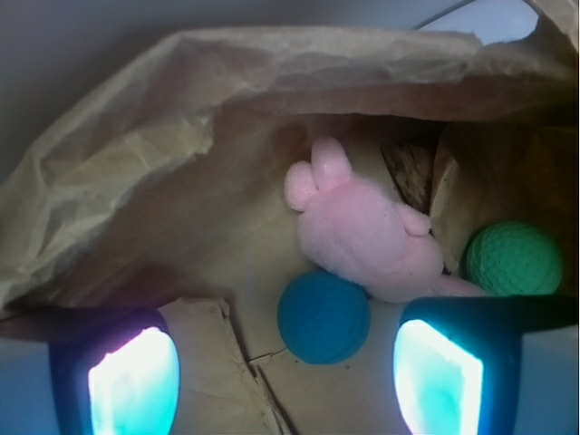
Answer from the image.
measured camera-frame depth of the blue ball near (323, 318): 0.11 metres
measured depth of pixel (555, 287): 0.11 metres
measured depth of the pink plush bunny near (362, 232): 0.10 metres
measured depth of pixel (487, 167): 0.14 metres
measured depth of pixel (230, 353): 0.14 metres
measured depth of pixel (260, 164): 0.13 metres
